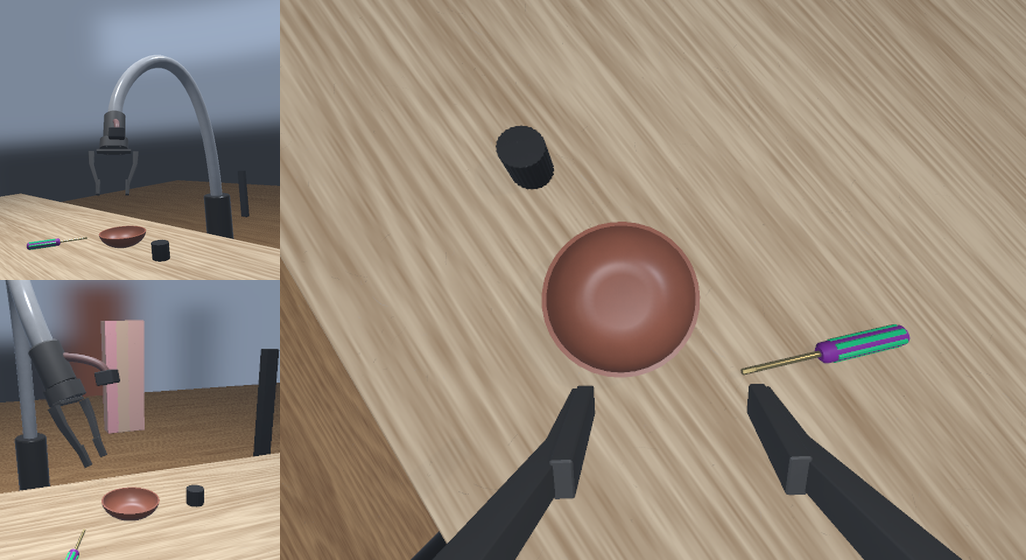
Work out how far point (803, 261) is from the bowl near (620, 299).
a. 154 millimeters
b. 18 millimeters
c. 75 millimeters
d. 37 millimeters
a
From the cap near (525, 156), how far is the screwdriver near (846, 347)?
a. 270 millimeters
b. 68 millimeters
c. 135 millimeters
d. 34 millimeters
a
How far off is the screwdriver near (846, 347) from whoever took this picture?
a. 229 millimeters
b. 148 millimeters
a
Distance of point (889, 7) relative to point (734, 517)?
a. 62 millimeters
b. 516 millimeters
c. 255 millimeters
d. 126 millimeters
b
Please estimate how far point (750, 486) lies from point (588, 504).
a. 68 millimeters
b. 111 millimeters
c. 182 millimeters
b
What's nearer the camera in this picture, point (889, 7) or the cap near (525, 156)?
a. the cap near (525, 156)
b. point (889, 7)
a
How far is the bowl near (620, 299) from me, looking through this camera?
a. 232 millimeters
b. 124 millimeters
a
